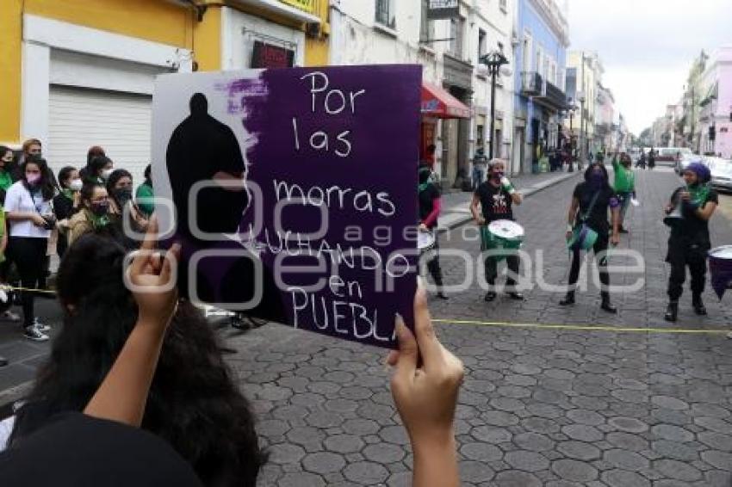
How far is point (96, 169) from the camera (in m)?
7.14
